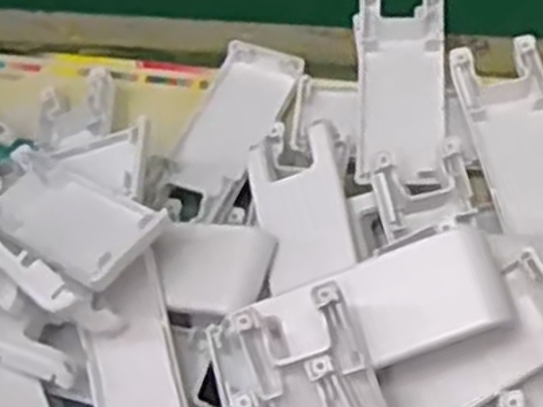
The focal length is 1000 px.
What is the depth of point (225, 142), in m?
0.459
